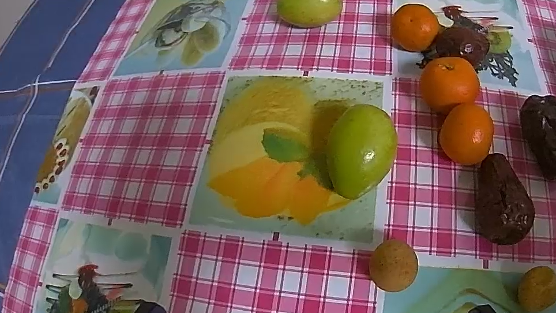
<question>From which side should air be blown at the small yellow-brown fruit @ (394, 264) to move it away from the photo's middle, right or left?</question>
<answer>left</answer>
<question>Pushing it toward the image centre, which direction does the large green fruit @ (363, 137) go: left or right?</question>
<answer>left</answer>
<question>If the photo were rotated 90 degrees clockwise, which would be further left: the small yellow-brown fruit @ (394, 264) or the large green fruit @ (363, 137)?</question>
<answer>the small yellow-brown fruit</answer>
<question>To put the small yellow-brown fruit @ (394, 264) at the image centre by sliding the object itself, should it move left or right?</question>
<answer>left</answer>
